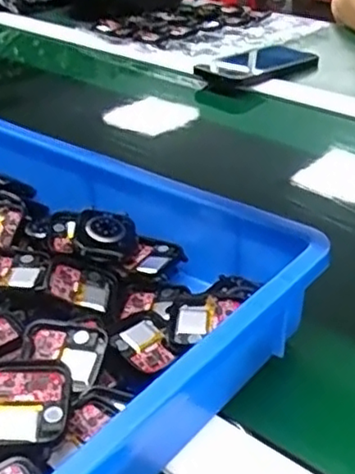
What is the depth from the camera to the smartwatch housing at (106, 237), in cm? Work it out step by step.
Edge pixels: (75, 237), (137, 237)
Real size parallel to the image plane ≈ 4.0 cm
Size in the image = 137 − 75 = 62 px
Focal length ≈ 650 px
Depth = focal length × real size ÷ size in the image = 650 × 4.0 ÷ 62 = 41.9 cm
